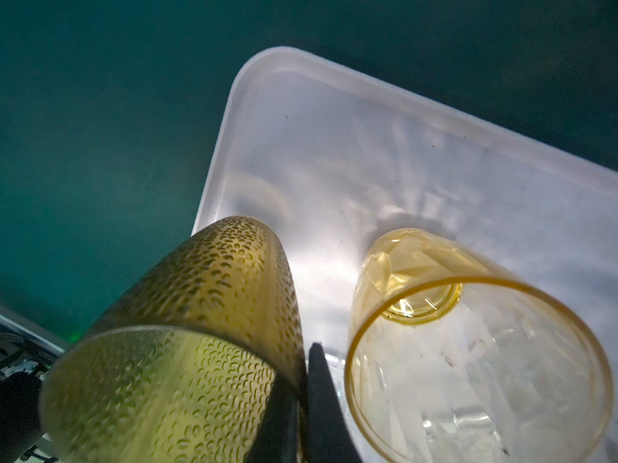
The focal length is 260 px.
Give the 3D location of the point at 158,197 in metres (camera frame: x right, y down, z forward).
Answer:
(-0.118, -0.026, 0.197)

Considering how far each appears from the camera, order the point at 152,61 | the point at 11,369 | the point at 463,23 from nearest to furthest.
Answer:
the point at 463,23 < the point at 152,61 < the point at 11,369

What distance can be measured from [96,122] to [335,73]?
7.30 inches

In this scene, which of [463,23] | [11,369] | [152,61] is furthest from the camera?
[11,369]

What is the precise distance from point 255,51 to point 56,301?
0.921ft

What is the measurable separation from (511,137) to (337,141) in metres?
0.10

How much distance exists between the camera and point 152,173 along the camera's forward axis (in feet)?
0.63

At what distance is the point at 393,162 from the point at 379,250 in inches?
2.08

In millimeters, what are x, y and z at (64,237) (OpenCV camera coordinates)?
(-218, 4, 220)

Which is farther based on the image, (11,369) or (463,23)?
(11,369)

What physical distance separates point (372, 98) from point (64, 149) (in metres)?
0.24

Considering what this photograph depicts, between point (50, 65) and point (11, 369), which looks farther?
point (11, 369)

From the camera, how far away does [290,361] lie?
0.07 meters

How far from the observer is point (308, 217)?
18.2 cm

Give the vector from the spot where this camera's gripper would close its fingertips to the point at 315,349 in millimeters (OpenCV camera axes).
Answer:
(9, -4, 0)

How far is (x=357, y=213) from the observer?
177mm

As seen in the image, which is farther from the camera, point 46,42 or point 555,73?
point 46,42

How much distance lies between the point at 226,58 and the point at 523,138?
186 millimetres

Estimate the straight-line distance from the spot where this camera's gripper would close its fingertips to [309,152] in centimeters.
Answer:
11.8

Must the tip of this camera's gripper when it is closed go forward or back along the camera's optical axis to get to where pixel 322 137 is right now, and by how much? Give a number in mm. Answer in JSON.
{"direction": "forward", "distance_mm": 69}

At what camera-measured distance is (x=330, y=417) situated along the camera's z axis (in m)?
0.07

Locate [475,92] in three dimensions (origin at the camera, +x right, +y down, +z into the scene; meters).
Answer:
(0.096, -0.076, 0.153)

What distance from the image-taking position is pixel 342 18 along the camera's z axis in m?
0.15

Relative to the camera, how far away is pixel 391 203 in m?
0.17

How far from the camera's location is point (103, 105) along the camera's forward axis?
0.18m

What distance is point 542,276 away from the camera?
0.566 ft

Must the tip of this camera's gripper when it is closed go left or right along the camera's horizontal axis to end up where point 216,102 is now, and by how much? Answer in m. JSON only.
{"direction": "left", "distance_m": 0.057}
